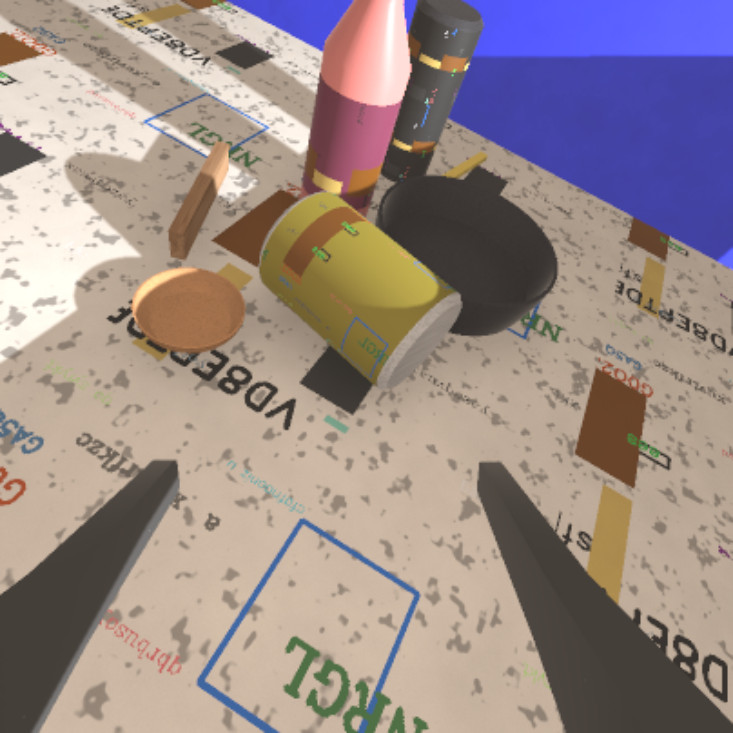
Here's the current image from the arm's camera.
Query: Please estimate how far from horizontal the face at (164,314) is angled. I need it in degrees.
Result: 0 degrees
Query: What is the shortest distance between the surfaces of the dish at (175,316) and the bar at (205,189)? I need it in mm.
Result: 25 mm
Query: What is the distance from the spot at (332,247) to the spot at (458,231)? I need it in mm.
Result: 189 mm
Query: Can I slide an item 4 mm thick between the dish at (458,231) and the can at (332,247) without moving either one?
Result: Yes
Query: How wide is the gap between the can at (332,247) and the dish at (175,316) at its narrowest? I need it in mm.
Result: 15 mm
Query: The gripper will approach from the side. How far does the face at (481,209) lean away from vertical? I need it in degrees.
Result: 7 degrees
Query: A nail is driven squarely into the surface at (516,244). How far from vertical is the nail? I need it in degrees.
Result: 80 degrees
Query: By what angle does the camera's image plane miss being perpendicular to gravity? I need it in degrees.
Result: 39 degrees
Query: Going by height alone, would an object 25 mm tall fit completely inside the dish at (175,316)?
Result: No
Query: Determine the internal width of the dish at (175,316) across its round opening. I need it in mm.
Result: 61 mm
